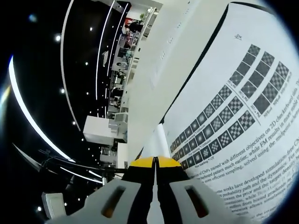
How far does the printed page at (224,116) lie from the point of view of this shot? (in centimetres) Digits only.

5.2

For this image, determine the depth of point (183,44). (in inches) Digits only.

4.8

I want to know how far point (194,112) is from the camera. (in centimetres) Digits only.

8.0

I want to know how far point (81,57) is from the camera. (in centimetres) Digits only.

256.5

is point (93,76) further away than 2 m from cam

yes

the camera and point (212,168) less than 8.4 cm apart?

yes

